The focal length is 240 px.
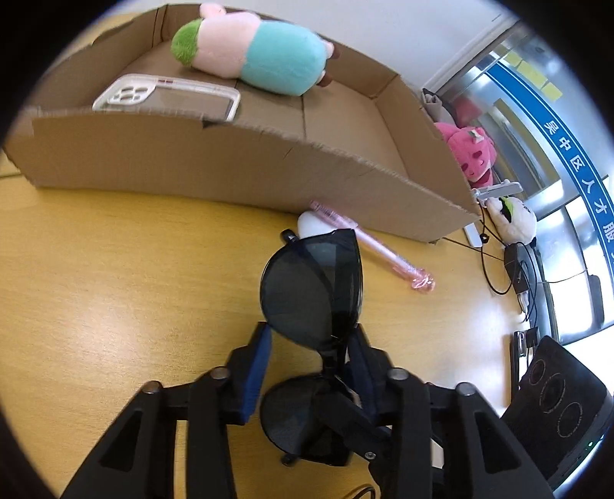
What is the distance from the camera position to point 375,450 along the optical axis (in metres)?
0.076

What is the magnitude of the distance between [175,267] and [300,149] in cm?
10.3

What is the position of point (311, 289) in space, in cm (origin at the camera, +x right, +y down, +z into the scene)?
(0.2, 1.2, 11.7)

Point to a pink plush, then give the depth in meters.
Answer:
[472, 150], 0.394 meters

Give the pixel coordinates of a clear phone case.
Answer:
[168,96]

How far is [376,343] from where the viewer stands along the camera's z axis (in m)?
0.183

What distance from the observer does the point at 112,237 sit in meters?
0.116

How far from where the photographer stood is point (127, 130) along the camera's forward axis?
0.073m

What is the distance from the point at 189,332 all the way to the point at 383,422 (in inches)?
4.51

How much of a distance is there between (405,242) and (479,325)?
0.193m

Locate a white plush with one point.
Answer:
(514, 218)

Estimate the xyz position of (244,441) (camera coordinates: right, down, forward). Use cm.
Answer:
(-3.9, 10.9, 11.2)

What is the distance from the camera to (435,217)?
19.2 centimetres

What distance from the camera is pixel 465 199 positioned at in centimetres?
22.1

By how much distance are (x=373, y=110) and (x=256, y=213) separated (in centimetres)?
34.7

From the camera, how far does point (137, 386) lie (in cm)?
9.7

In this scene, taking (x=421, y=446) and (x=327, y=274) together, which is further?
(x=327, y=274)

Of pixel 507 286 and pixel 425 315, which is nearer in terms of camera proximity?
pixel 425 315

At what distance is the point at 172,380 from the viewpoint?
0.358 ft

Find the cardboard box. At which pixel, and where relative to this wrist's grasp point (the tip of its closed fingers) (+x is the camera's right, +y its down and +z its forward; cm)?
(230, 161), offset (-4.2, -9.1, -1.7)

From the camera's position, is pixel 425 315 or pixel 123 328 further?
pixel 425 315
